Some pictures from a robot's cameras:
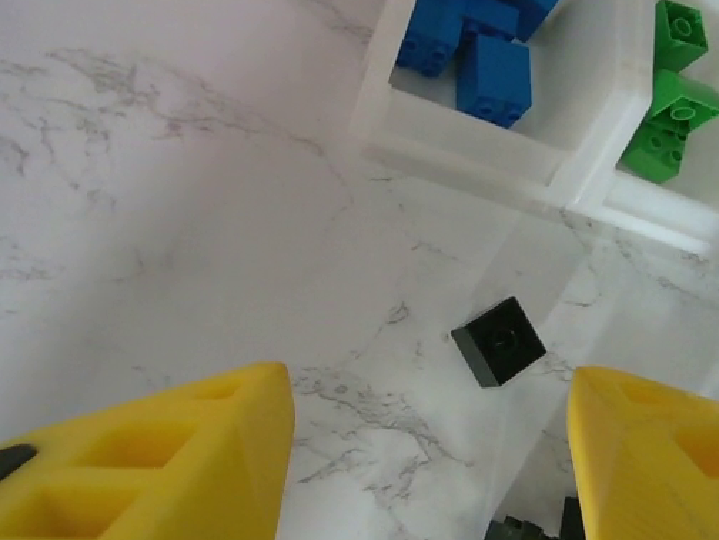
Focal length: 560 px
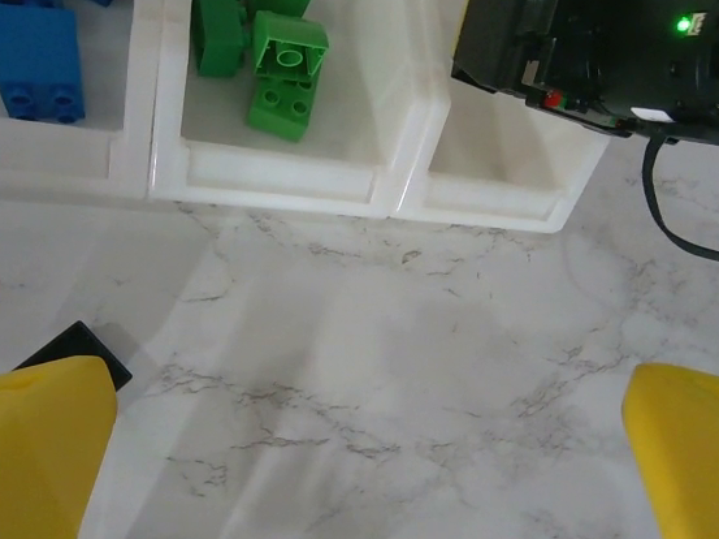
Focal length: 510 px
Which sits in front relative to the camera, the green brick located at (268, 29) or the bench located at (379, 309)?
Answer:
green brick
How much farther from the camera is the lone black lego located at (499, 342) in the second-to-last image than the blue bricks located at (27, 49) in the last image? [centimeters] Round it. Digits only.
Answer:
5
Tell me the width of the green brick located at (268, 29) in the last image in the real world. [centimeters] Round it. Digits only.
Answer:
4
